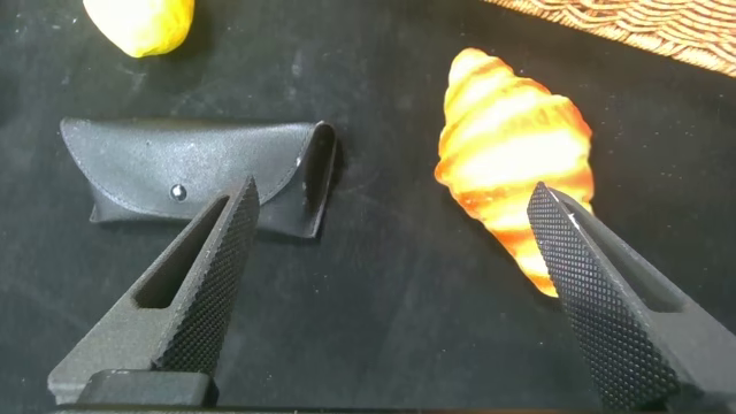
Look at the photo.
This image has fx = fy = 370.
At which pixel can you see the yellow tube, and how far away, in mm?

No yellow tube in this image

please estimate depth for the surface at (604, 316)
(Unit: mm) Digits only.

81

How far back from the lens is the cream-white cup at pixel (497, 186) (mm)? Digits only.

Not in frame

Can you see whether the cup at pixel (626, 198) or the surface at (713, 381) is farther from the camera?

Cup not visible

